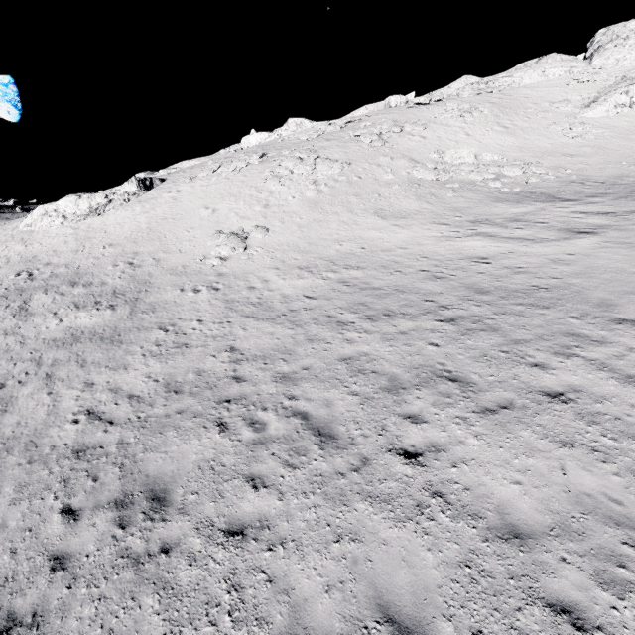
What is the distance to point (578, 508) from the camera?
5.82m

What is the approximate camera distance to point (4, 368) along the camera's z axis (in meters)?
13.7

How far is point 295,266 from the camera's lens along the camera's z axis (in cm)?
1881

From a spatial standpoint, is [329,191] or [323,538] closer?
[323,538]

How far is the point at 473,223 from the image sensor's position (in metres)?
19.8

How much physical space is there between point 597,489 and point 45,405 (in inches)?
627

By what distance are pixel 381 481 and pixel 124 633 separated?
512 centimetres

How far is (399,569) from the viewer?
5426 millimetres

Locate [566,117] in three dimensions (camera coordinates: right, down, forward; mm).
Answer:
(26273, -21134, 33562)

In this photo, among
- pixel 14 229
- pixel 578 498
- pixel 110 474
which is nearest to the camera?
pixel 578 498

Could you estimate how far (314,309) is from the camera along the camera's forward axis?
1424cm

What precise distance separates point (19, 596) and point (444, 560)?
788cm

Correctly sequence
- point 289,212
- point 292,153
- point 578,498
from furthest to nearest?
point 292,153 → point 289,212 → point 578,498

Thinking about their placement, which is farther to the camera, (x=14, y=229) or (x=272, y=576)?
(x=14, y=229)

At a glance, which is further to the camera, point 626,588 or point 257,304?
point 257,304

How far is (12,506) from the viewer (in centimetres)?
781

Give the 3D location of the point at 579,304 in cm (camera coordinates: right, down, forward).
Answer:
(918, -47, 1110)

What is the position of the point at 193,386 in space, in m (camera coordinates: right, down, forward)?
(-4.26, 2.38, 10.94)

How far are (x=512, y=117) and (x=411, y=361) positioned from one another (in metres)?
39.0

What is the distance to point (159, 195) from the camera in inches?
1315

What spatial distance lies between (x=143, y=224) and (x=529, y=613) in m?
32.5

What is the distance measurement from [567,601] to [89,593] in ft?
26.4

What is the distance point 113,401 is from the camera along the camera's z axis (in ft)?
36.0
